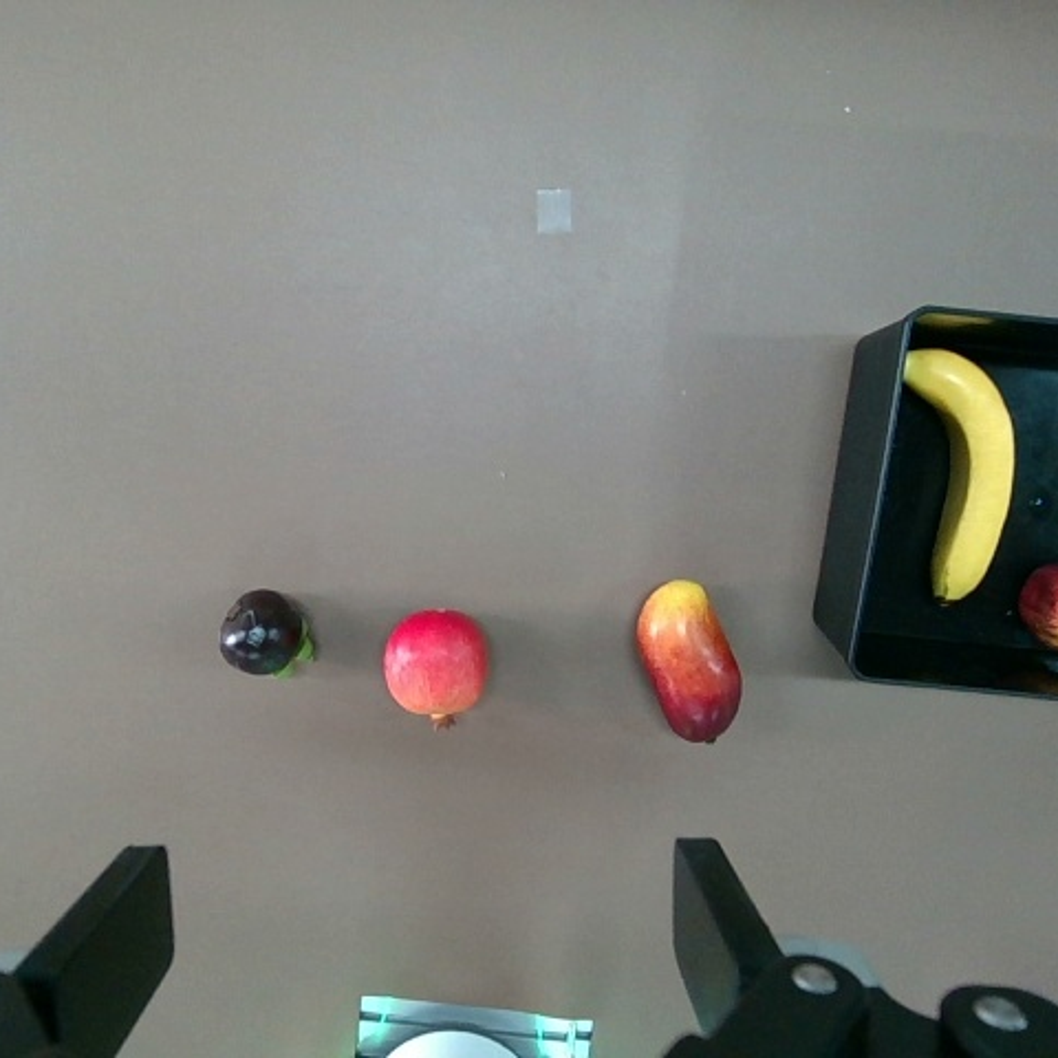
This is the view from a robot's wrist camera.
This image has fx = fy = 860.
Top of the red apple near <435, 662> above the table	69 millimeters
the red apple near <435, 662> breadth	76 millimeters
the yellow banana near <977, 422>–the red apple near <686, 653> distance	255 millimeters
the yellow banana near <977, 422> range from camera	584 millimeters
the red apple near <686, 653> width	60 millimeters
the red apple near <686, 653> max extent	112 millimeters
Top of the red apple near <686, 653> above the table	61 millimeters
